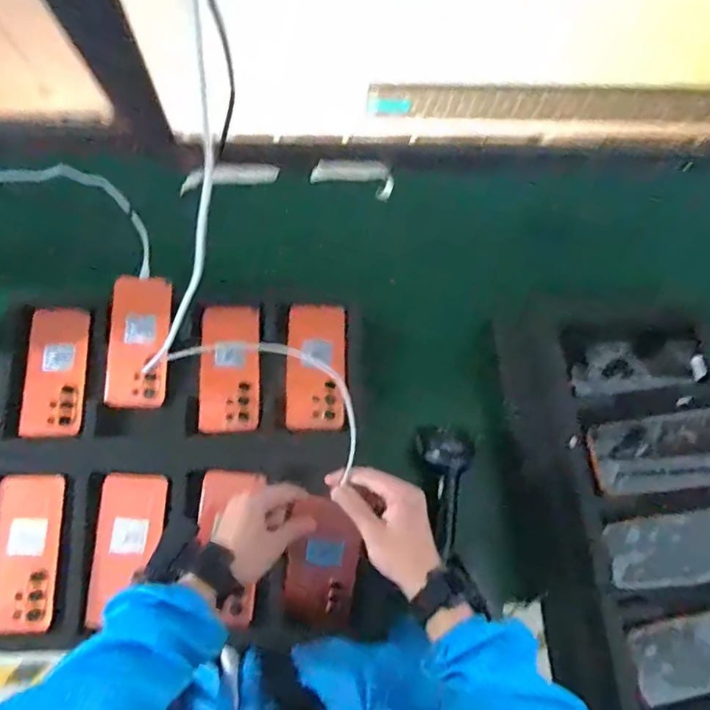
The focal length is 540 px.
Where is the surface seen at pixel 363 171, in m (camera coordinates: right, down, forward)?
(0.005, -0.126, 0.370)

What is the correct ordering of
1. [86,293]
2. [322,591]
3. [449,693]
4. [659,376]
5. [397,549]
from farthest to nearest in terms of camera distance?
1. [86,293]
2. [659,376]
3. [322,591]
4. [397,549]
5. [449,693]

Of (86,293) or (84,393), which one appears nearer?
(84,393)

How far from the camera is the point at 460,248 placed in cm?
74.8

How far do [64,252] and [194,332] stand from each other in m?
0.267

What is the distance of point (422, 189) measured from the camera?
75.8 centimetres

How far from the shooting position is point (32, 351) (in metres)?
0.739

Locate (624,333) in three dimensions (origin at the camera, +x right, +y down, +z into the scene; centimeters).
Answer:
(33.9, -2.8, 70.5)

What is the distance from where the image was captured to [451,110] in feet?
1.039

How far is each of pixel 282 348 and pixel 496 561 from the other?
1.289 feet

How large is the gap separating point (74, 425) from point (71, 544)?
0.511 feet

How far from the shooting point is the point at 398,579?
20.43 inches

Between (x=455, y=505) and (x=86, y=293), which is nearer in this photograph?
(x=455, y=505)

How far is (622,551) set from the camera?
0.648 metres

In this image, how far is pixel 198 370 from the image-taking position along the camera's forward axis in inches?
29.33

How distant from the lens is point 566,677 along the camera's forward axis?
691 millimetres

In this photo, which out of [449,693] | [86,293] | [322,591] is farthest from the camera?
[86,293]

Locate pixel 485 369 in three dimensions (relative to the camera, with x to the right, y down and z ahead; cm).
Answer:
(17.1, 1.9, 73.3)

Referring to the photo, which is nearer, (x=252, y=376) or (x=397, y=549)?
(x=397, y=549)

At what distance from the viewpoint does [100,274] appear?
2.863ft

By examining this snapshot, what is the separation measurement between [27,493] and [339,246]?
51.9 cm

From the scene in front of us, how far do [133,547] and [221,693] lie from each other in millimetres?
209

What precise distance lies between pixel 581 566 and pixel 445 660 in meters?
0.266
